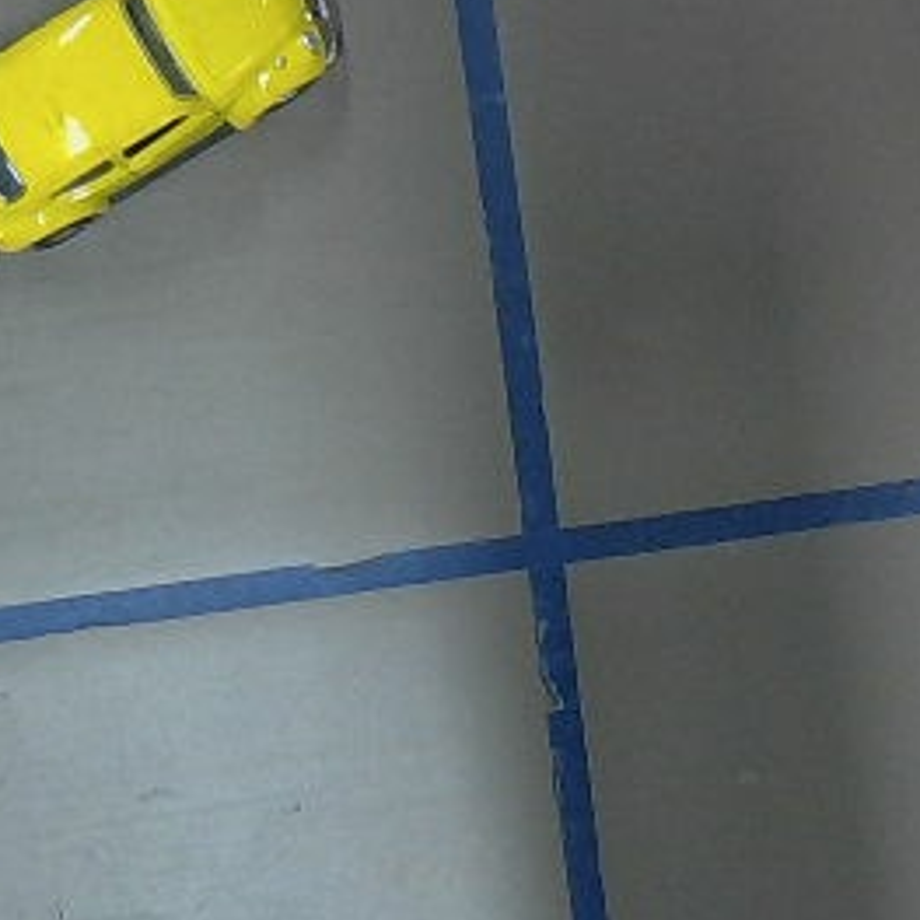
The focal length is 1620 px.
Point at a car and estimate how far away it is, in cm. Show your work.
Location: (190, 50)
Edges: (74, 7), (173, 163)
Size in the image = √((173 − 74)² + (163 − 7)²) = 185 px
Physical size ≈ 4.4 cm
Depth = focal length × physical size / size in the image = 1620 × 4.4 / 185 = 38.5 cm
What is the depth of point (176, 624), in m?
0.455
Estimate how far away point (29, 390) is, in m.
0.444
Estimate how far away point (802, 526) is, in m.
0.449
